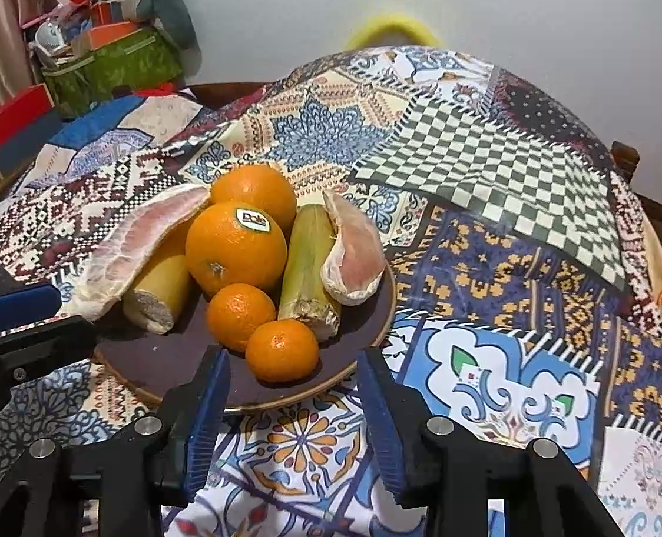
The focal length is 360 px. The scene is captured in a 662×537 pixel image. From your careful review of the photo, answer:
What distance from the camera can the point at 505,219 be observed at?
276 millimetres

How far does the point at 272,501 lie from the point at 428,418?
102 mm

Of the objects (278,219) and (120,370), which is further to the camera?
(278,219)

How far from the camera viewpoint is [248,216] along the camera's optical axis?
19.4 cm

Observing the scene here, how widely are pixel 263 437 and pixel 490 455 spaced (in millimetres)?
121

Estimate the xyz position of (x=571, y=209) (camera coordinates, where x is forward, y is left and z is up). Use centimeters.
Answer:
(29.2, -23.2, 5.5)

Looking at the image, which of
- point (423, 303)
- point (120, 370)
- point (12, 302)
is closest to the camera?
point (12, 302)

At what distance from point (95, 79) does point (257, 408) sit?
5.135 ft

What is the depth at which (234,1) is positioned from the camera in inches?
45.55

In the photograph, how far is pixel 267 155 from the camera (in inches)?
14.61

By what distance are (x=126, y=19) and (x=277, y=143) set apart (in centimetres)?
141.4

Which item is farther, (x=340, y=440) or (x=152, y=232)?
(x=152, y=232)

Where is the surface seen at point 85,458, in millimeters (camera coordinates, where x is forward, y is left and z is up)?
(61, 54, -44)

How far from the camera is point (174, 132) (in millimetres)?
793

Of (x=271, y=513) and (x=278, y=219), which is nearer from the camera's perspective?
(x=271, y=513)

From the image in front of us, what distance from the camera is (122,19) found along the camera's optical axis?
1094 mm

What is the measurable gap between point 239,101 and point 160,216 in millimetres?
420

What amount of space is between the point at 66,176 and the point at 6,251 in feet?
1.62

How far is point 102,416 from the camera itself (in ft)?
0.54

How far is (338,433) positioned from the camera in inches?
6.47

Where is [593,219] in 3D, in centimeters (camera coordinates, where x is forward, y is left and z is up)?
(29.0, -26.2, 4.8)

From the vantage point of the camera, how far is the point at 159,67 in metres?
1.31

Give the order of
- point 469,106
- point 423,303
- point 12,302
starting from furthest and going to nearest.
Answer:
point 469,106 → point 423,303 → point 12,302
